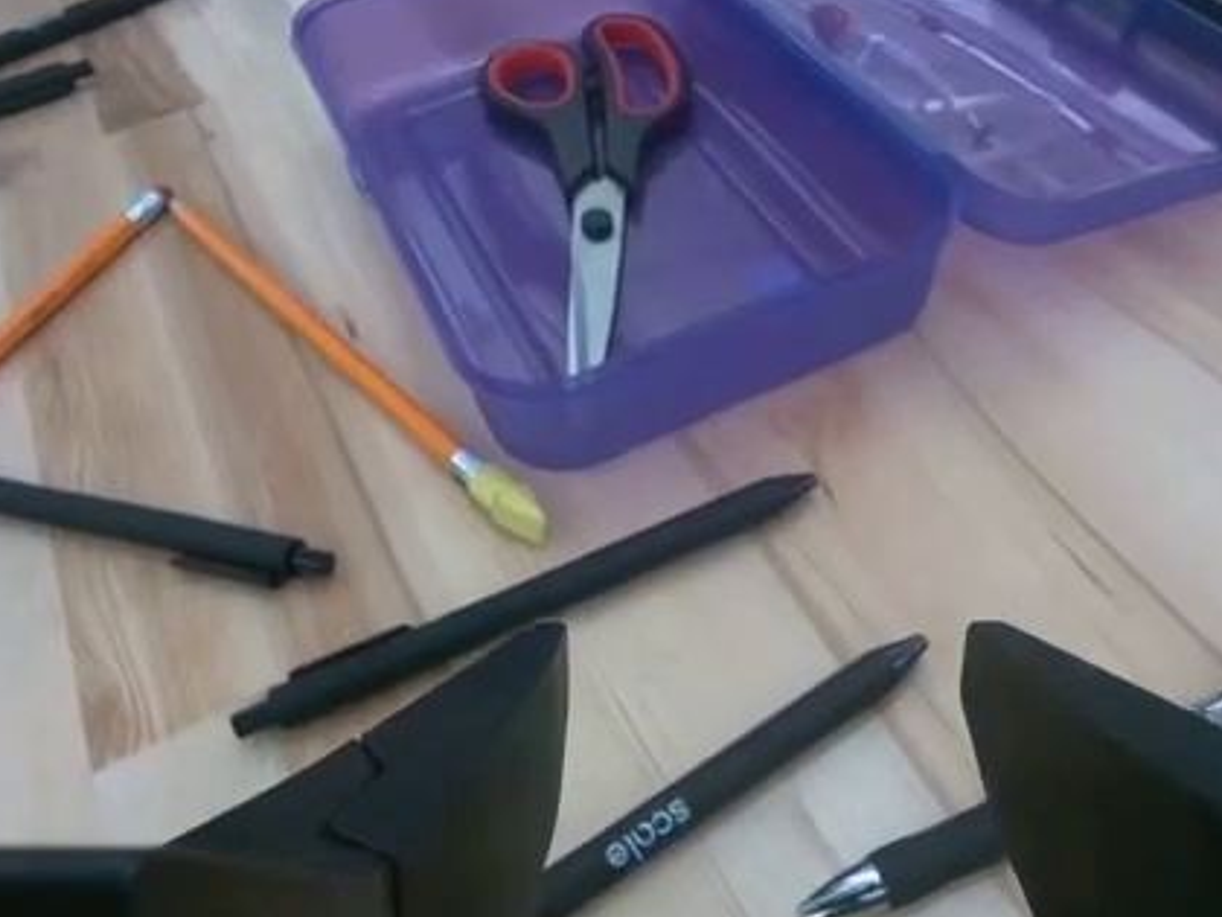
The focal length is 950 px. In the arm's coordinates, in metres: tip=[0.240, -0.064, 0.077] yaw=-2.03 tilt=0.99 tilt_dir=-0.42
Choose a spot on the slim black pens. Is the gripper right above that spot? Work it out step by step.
Slim black pens: pixel (720, 767)
Going straight down, the gripper lands at: (764, 875)
Offset right in the image ≈ -0.009 m
Offset up in the image ≈ 0.020 m
Image right, in the arm's axes = (cos(yaw), sin(yaw)) = (cos(-2.03), sin(-2.03)) = (-0.443, -0.896)
Image up, in the arm's axes = (-sin(yaw), cos(yaw)) = (0.896, -0.443)
Move = offset right × image right + offset up × image up = -0.009 × (-0.443, -0.896) + 0.020 × (0.896, -0.443) = (0.022, -0.001) m
New position = tip + move = (0.240, -0.064) + (0.022, -0.001) = (0.262, -0.065) m
Distance to move = √(0.022² + (-0.001)²) = 0.022 m
Lined up (within 0.02 m)? 0.022 ≥ 0.02, so no
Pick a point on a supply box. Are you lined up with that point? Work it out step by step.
Supply box: pixel (705, 269)
Going straight down, the gripper lands at: (764, 875)
Offset right in the image ≈ -0.011 m
Offset up in the image ≈ 0.175 m
Image right, in the arm's axes = (cos(yaw), sin(yaw)) = (cos(-2.03), sin(-2.03)) = (-0.443, -0.896)
Image up, in the arm's axes = (-sin(yaw), cos(yaw)) = (0.896, -0.443)
Move = offset right × image right + offset up × image up = -0.011 × (-0.443, -0.896) + 0.175 × (0.896, -0.443) = (0.162, -0.068) m
New position = tip + move = (0.240, -0.064) + (0.162, -0.068) = (0.402, -0.132) m
Distance to move = √(0.162² + (-0.068)²) = 0.176 m
Lined up (within 0.02 m)? 0.176 ≥ 0.02, so no
